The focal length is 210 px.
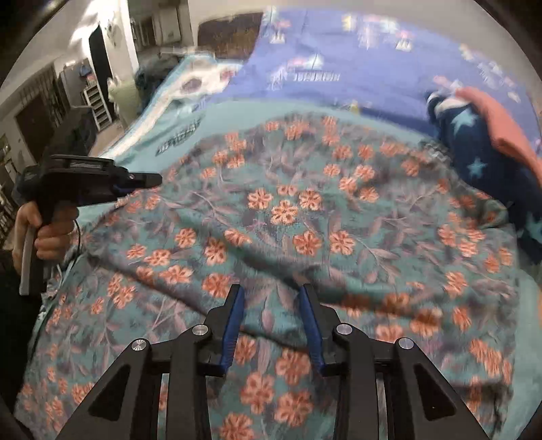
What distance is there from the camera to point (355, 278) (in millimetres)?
111

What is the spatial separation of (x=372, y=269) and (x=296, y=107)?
1.128 ft

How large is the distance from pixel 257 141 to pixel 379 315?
20.6 cm

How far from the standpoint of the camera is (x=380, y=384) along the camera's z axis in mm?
69

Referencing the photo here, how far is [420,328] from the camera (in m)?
0.088

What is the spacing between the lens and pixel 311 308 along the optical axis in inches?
3.50

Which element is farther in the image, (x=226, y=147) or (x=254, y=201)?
(x=226, y=147)

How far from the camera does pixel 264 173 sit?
18.0cm

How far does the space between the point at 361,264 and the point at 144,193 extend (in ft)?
0.730

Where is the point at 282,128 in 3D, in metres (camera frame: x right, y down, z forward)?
(0.011, -0.127, 0.223)

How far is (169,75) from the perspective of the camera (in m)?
0.648

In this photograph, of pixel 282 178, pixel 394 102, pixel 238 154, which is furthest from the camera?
pixel 394 102

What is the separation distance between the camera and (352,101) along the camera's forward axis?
453 mm

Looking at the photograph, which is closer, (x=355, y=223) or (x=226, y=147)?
(x=355, y=223)

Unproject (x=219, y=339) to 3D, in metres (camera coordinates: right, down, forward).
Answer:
(-0.021, 0.040, 0.072)

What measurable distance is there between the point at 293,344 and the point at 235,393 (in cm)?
3.8

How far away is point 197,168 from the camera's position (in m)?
0.205

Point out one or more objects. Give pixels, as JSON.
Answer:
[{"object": "pink garment", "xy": [501, 128]}]
